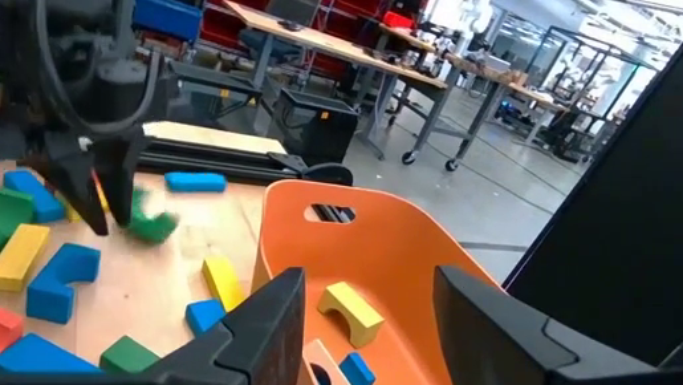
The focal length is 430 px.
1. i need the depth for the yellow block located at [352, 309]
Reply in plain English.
The distance between the lens and the yellow block located at [352, 309] is 0.40 m.
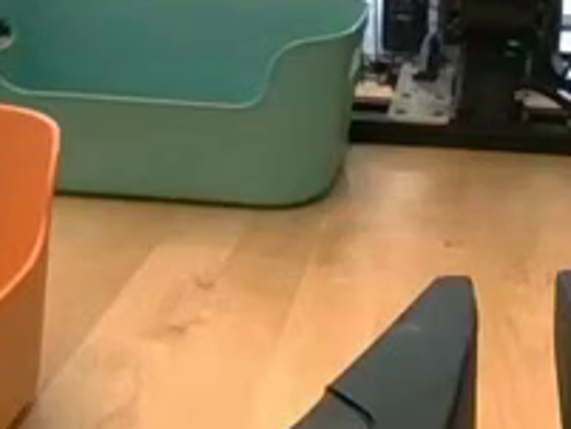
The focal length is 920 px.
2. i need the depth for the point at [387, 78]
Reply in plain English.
The distance between the lens and the point at [387, 78] is 0.84 m.
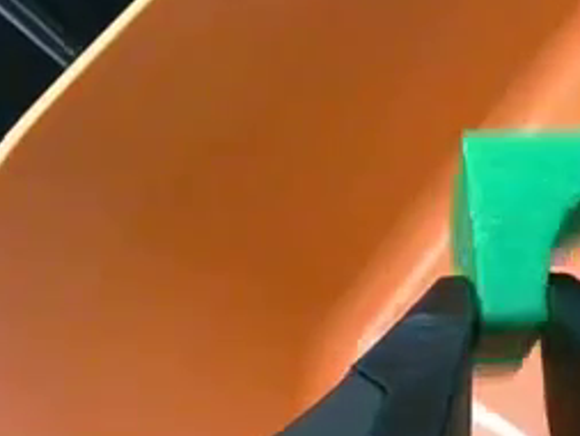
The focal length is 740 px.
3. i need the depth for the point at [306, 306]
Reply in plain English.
The distance between the lens and the point at [306, 306] is 0.22 m.
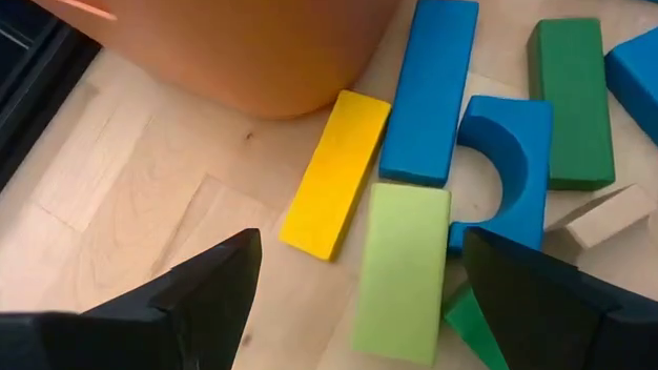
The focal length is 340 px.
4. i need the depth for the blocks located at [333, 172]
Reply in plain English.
The distance between the lens and the blocks located at [333, 172] is 0.15 m.
